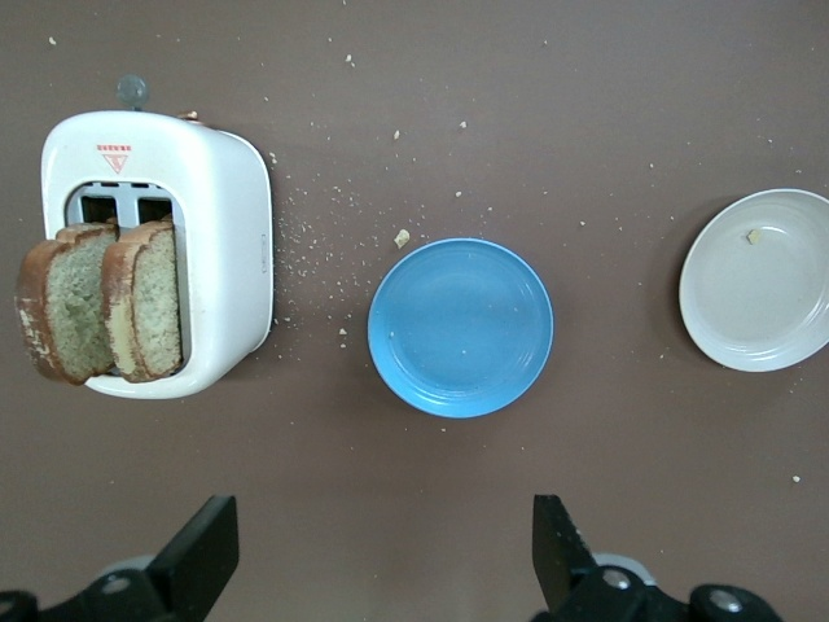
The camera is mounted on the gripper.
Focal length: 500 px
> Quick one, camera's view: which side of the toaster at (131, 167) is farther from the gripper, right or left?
left
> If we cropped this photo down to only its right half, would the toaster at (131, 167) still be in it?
no
